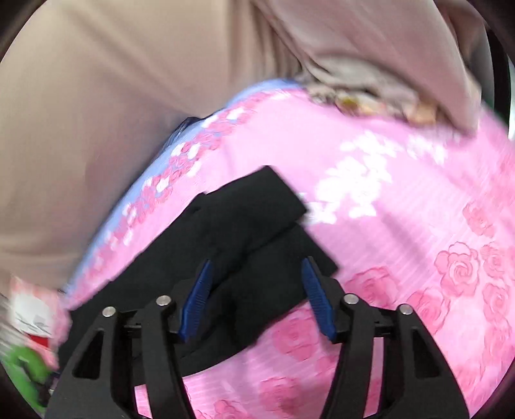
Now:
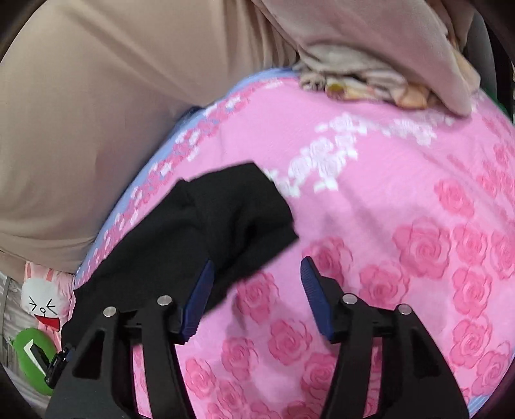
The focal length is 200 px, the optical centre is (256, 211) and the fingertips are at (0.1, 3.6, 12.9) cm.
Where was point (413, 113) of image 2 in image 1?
[424, 130]
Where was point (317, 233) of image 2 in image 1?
[361, 263]
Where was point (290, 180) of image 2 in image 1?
[321, 203]
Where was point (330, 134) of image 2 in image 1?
[356, 154]
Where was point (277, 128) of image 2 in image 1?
[296, 144]
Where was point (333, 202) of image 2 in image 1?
[373, 229]
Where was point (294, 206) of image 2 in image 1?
[330, 233]
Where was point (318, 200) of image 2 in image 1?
[356, 226]
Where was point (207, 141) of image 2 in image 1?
[210, 155]
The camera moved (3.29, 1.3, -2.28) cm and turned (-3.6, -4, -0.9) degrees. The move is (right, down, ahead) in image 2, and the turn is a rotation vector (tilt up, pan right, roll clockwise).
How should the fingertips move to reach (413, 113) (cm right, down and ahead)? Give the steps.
Same point in image 1: (424, 130)
Lens distortion: too large to triangulate
Estimated depth ≈ 17.6 cm
Right of the camera ≈ 20.7 cm
Down from the camera ≈ -12.8 cm
Offset = (right, down, depth) − fingertips = (20.7, -12.8, 17.6) − (0.1, 3.6, 12.9) = (20.6, -16.4, 4.7) cm
If I closed now, would that point be between the fingertips? no
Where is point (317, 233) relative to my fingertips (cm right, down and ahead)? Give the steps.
Same point in image 1: (361, 263)
Lens distortion: too large to triangulate
Estimated depth ≈ 13.5 cm
Right of the camera ≈ 4.3 cm
Down from the camera ≈ 1.6 cm
Offset = (right, down, depth) − fingertips = (4.3, 1.6, 13.5) − (0.1, 3.6, 12.9) = (4.2, -2.0, 0.6) cm
If I closed now, would that point be between the fingertips? no
